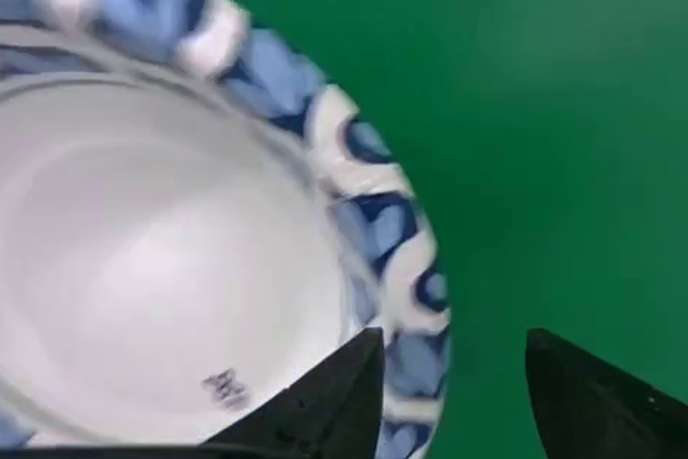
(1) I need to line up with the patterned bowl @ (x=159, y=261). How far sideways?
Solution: 9.4 centimetres to the left.
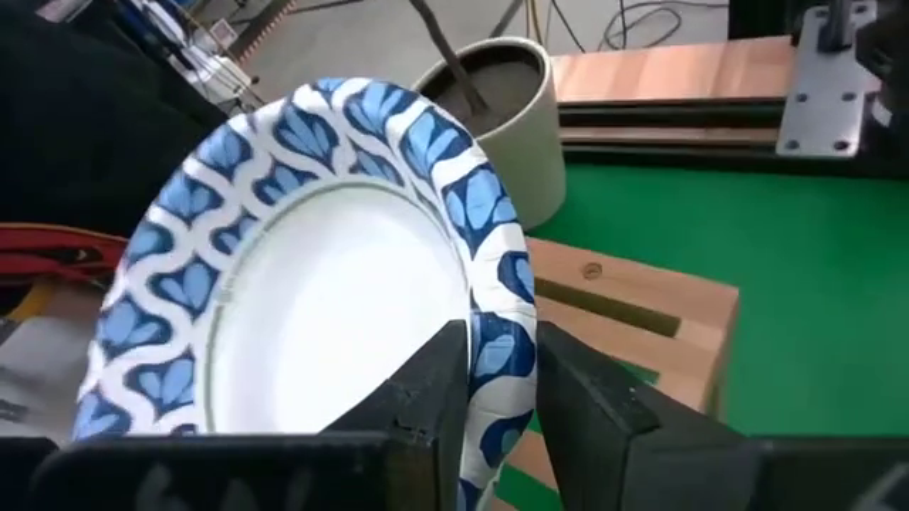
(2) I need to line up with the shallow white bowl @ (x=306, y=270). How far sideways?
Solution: 7.3 centimetres to the left.
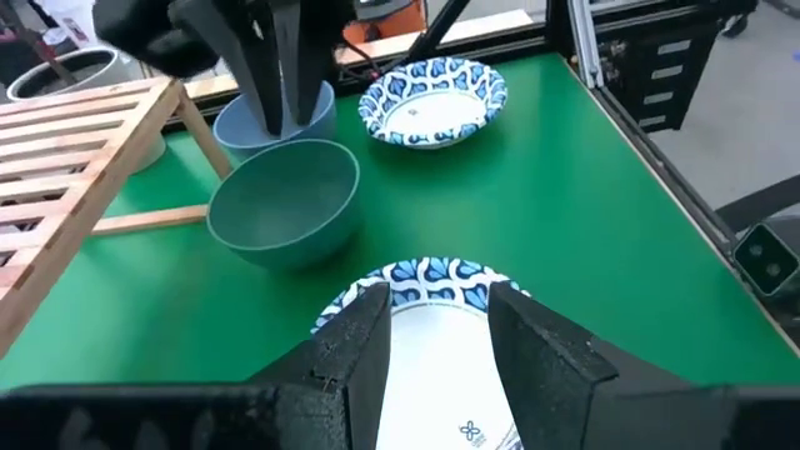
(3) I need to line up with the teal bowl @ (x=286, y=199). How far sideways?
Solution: 14.0 centimetres to the left.
